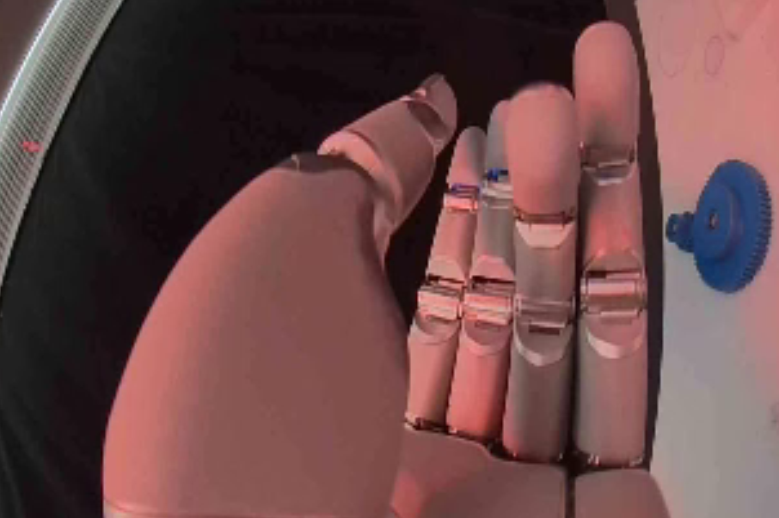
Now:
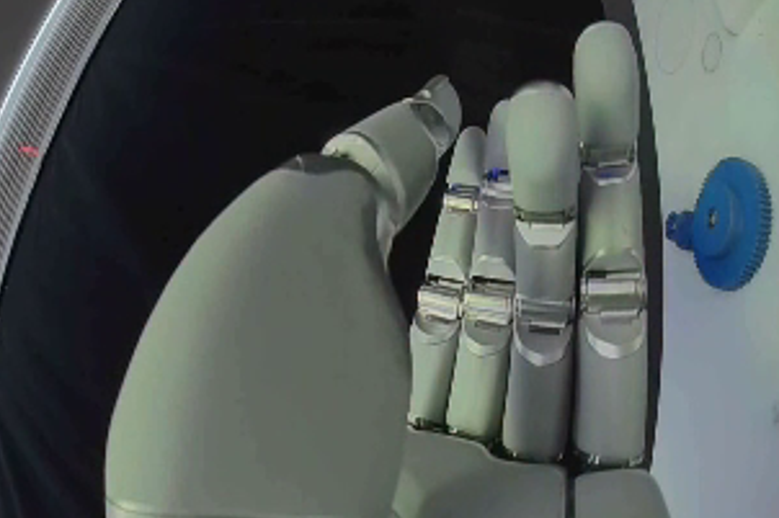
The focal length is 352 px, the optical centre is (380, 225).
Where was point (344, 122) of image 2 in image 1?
[342, 120]
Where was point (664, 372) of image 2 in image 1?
[663, 372]
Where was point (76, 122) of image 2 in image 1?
[77, 118]
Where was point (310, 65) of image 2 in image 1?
[312, 63]
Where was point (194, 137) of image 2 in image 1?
[196, 134]
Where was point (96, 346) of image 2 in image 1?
[97, 342]
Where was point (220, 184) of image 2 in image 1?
[221, 181]
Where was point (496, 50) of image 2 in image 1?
[498, 50]
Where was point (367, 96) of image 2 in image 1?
[369, 95]
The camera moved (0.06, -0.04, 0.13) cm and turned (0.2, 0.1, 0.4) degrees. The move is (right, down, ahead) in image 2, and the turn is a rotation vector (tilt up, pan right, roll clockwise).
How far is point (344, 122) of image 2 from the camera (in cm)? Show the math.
In image 1: (342, 120)
Lens distortion: too large to triangulate
Depth by eye ≈ 72.6 cm
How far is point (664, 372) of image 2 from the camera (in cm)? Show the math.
In image 1: (663, 372)
Lens distortion: too large to triangulate
Depth by eye ≈ 20.7 cm
